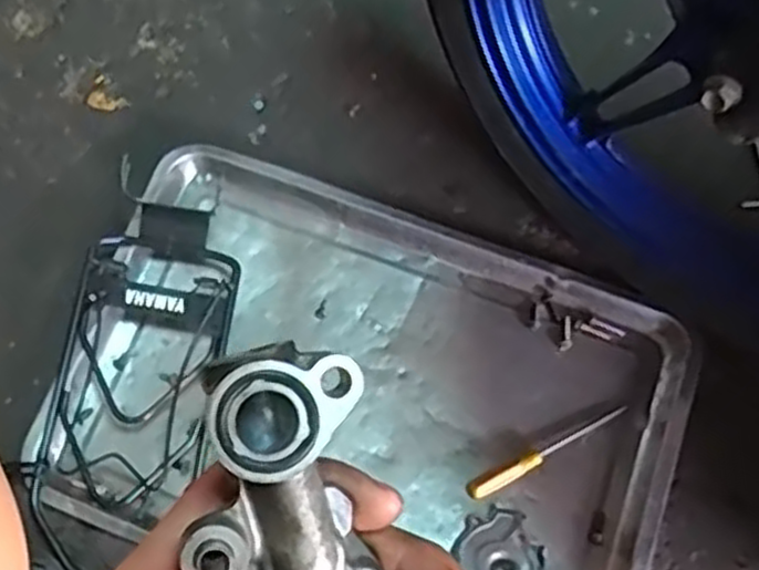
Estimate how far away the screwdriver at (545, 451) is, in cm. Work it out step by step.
Edge pixels: (468, 494), (627, 408)
True size parallel to the image plane ≈ 14.7 cm
Size in the image = √((627 − 468)² + (494 − 408)²) = 181 px
Focal length ≈ 840 px
Distance = focal length × true size / size in the image = 840 × 14.7 / 181 = 68.2 cm
